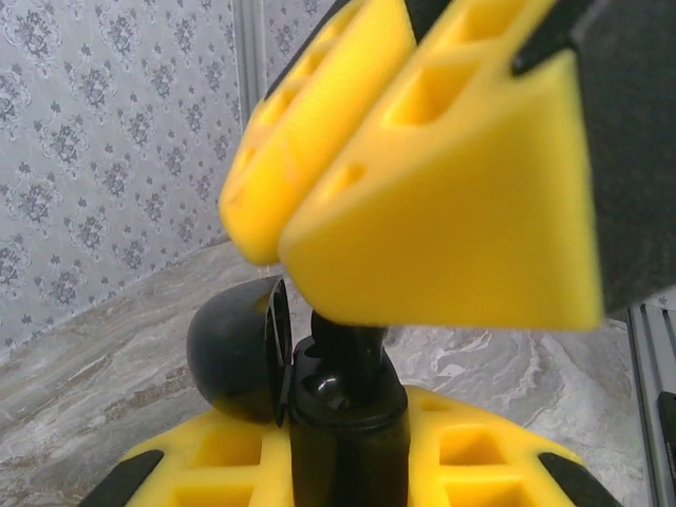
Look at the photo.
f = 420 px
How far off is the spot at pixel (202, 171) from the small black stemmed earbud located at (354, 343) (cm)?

77.9

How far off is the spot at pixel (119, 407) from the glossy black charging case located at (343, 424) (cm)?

48.2

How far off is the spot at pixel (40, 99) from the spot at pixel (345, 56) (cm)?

59.4

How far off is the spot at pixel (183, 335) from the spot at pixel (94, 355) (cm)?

10.8

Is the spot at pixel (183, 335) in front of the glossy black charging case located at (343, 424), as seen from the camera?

No.

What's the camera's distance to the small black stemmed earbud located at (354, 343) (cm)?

6.8

